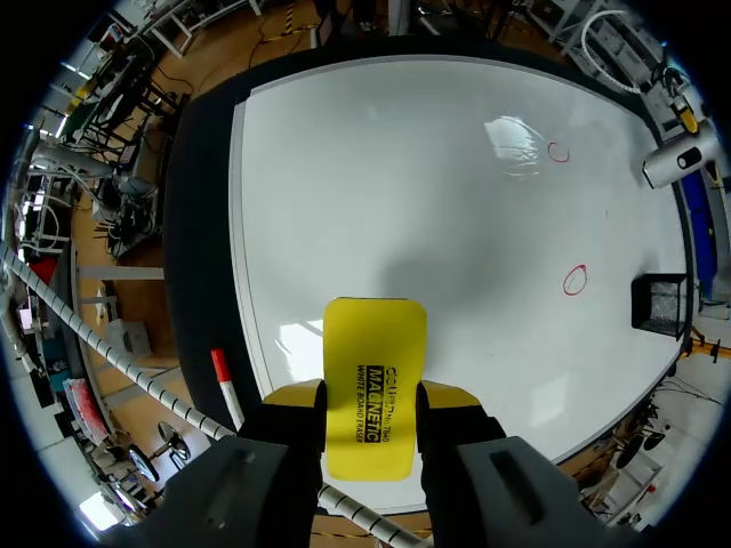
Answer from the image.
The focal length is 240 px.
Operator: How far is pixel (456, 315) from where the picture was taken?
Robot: roughly 20 cm
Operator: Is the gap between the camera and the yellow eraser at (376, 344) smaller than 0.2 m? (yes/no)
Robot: yes
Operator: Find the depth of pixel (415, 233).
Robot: roughly 21 cm
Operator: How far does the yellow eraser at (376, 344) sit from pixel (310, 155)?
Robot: roughly 20 cm
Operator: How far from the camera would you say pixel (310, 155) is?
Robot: roughly 21 cm
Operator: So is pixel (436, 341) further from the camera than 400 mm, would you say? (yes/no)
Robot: no
